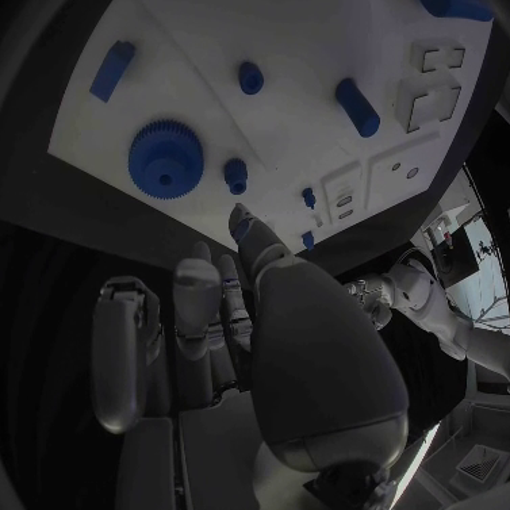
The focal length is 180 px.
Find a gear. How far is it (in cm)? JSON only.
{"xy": [164, 160], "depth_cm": 10.4}
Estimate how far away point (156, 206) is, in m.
0.16
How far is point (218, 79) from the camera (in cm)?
7.9
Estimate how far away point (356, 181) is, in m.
0.21
